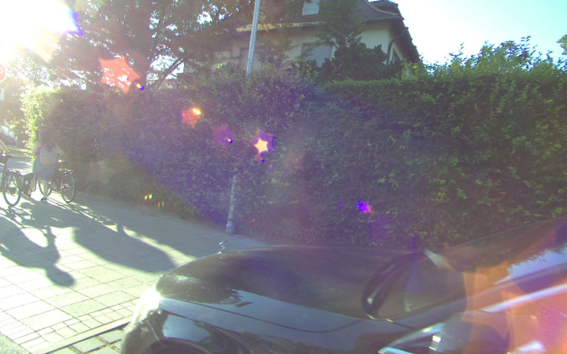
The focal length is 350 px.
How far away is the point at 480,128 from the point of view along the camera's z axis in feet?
14.7

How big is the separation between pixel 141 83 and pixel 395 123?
467 inches

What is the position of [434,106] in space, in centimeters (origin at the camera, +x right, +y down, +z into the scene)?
(212, -95, 492)

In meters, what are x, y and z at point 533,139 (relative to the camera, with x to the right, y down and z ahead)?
(3.07, -0.45, 4.24)

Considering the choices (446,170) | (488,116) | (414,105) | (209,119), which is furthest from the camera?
(209,119)

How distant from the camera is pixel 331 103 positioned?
6027mm

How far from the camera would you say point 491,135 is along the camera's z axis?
4510mm

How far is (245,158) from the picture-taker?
6960 mm

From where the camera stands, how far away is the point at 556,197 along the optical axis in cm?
412

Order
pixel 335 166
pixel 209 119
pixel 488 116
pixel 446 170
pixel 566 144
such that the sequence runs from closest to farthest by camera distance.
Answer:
pixel 566 144
pixel 488 116
pixel 446 170
pixel 335 166
pixel 209 119

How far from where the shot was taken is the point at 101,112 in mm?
9475

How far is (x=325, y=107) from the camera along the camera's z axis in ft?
24.5

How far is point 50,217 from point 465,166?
747 cm

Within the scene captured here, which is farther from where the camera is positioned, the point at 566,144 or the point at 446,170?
the point at 446,170

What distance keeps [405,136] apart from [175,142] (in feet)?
16.9

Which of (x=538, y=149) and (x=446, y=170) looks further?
(x=446, y=170)

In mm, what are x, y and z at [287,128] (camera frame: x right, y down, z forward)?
(88, -846, 6521)

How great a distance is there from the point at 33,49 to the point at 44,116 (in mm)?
2734

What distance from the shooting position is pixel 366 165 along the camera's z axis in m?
5.61

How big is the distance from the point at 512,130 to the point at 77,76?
47.5 feet

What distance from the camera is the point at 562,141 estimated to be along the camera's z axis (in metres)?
4.10

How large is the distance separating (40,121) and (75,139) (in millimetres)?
1780

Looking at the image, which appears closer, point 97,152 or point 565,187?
point 565,187
